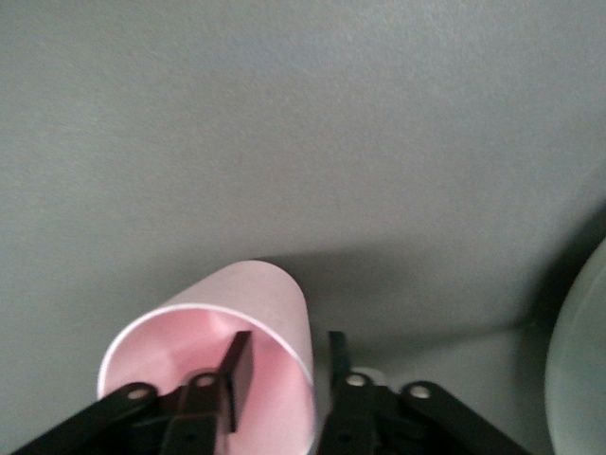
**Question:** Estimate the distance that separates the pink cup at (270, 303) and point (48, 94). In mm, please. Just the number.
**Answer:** 164

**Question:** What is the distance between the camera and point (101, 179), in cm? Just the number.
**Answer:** 19.6

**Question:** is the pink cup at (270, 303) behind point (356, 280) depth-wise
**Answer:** no

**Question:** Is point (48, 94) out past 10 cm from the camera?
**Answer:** yes

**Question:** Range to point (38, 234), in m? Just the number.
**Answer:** 0.204

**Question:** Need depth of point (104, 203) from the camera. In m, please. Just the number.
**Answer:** 0.198

